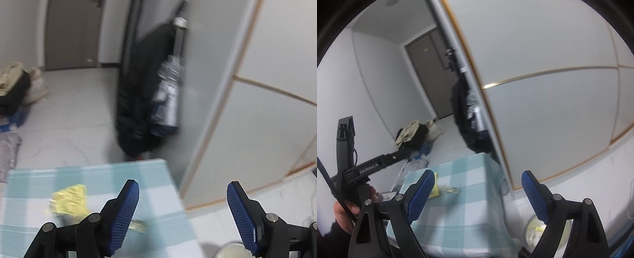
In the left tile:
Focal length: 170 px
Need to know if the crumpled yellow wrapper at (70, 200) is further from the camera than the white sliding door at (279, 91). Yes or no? no
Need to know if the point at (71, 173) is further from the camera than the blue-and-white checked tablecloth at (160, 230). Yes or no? yes
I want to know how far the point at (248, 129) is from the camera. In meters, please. 0.419 meters
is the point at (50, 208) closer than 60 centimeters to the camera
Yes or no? yes
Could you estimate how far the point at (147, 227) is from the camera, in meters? 0.297 meters
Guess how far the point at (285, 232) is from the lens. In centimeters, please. 4.9 centimeters
